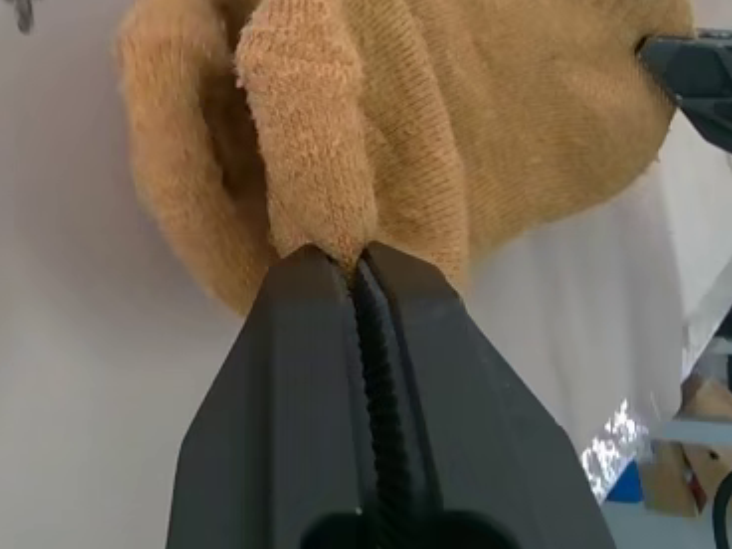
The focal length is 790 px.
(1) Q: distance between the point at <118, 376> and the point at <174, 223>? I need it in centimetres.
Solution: Roughly 2.8 cm in a straight line.
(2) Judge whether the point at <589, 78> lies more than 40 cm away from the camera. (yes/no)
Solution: No.
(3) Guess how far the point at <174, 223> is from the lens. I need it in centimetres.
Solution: 11.1 cm.
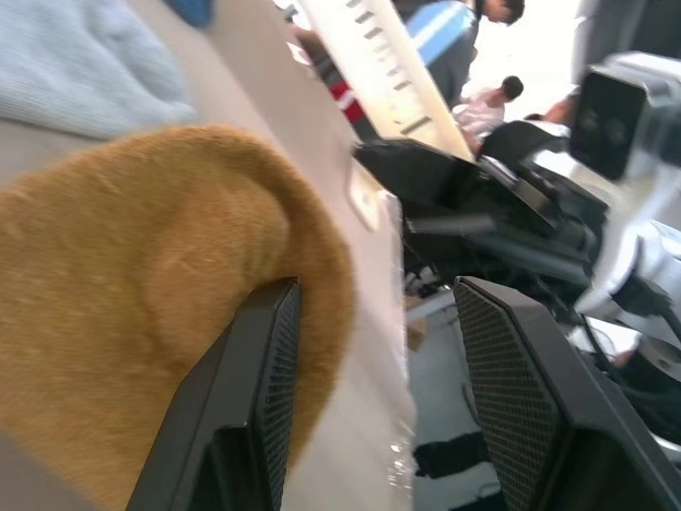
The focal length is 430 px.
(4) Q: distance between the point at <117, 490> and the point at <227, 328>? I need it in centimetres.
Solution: Roughly 3.5 cm in a straight line.
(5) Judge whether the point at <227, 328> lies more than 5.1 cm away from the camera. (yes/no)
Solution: Yes.
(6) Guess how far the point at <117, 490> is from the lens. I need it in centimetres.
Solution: 7.6 cm.
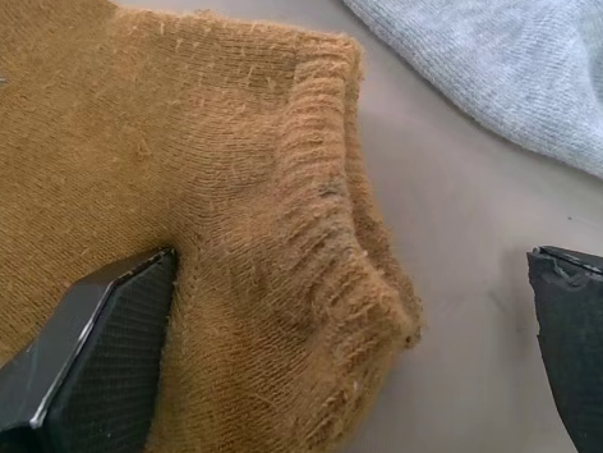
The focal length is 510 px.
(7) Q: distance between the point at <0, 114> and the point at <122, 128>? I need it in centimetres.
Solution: Roughly 2.6 cm in a straight line.
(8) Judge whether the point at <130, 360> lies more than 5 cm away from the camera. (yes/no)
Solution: Yes.
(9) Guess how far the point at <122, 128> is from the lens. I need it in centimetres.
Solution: 10.1 cm.
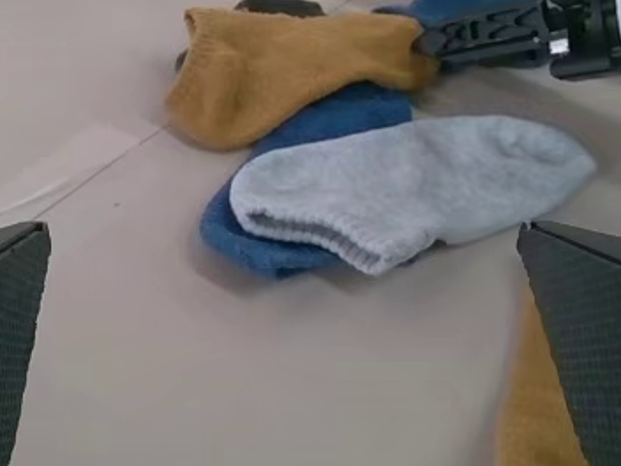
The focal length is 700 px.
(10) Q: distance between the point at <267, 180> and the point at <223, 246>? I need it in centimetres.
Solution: Roughly 4.3 cm in a straight line.
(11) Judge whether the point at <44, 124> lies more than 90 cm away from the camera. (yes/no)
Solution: No.
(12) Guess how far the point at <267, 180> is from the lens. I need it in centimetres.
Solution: 31.4 cm.
